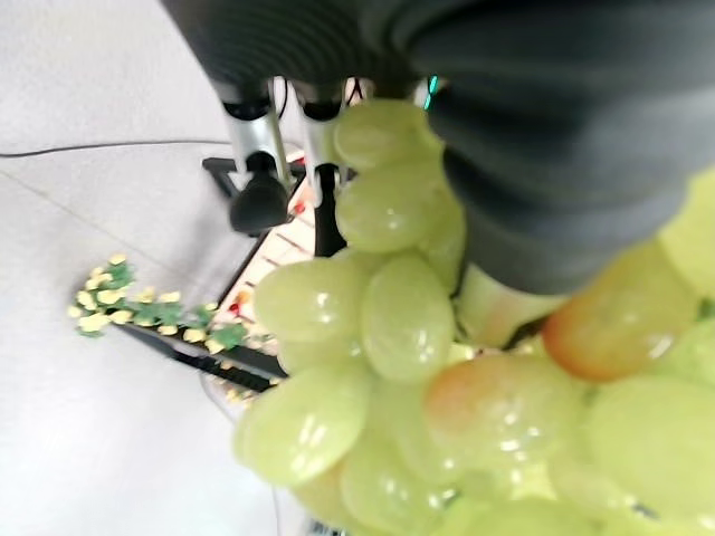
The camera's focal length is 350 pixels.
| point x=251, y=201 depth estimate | 127 mm |
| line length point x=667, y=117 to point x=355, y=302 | 64 mm |
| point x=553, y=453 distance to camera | 71 mm |
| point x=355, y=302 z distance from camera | 87 mm |
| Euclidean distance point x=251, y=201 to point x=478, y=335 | 92 mm |
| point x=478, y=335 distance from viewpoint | 80 mm |
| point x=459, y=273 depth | 84 mm |
